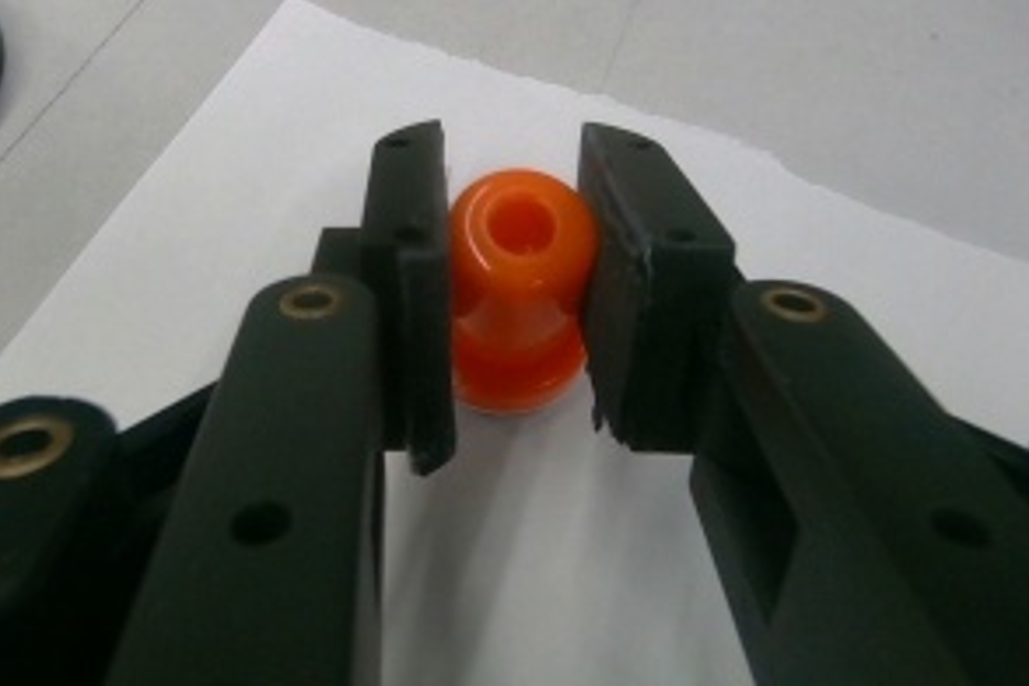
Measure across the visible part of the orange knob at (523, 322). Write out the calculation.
Real size ~ 3.2 cm
Edge pixels: (523, 173), (523, 411)
Size in pixels = 411 - 173 = 238 px
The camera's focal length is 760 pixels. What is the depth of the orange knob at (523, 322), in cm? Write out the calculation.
Depth = focal length * real size / size in pixels = 760 * 3.2 / 238 = 10.2 cm
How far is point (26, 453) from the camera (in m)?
0.060
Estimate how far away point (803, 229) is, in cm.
12.8
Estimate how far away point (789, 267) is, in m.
0.124
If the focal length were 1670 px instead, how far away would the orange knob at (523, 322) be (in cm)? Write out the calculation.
Depth = focal length * real size / size in pixels = 1670 * 3.2 / 238 = 22.5 cm
